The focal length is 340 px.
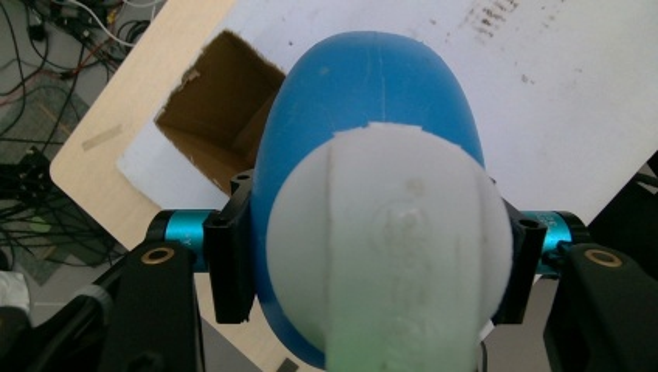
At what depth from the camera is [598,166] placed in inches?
14.88

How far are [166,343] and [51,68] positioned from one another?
1514mm

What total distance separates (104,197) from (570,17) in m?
0.612

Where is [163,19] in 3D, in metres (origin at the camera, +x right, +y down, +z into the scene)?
(-0.215, -0.218, 0.435)

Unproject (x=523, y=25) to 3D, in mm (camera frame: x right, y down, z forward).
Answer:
(224, -185, 385)

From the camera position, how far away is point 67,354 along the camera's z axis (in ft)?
0.201

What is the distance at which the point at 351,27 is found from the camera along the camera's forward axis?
40.6cm

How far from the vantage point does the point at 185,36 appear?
0.432m

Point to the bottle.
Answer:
[365,140]

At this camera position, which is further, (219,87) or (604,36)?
(604,36)

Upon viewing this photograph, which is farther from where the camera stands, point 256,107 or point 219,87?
point 256,107

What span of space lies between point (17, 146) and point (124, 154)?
1110 mm

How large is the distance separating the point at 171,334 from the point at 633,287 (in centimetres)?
8.4

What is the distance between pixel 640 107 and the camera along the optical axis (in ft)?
1.223

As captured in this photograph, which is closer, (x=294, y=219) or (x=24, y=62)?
(x=294, y=219)

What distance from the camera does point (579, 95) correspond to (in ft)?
1.244

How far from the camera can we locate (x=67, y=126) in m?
1.156

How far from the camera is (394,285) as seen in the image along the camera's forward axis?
0.053m
